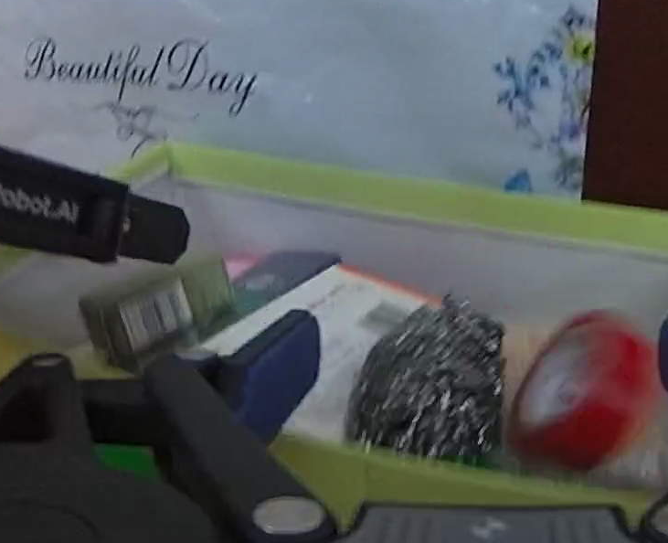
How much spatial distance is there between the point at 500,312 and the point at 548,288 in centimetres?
2.6

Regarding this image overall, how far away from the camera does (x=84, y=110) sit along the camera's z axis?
1.225ft

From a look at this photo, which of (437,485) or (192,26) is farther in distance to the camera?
(192,26)

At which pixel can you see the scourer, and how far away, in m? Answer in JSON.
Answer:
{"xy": [430, 380], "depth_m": 0.188}

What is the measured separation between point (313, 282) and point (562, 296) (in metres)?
0.109

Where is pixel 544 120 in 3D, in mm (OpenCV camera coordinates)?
(87, -63, 270)

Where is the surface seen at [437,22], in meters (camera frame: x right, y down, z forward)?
(0.041, -0.104, 0.269)

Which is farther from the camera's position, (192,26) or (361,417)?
(192,26)

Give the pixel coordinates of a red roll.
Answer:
[580,399]

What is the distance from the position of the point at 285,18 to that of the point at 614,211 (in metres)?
0.170

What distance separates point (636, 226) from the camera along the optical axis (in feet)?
0.861

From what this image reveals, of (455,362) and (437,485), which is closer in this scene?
(437,485)

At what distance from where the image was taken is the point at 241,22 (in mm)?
305

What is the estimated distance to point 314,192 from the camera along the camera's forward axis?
320mm

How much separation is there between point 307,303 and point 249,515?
213 mm

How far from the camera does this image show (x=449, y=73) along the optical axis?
277mm

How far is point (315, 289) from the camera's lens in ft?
0.958

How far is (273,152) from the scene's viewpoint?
32.8 centimetres

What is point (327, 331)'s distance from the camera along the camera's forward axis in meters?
0.258
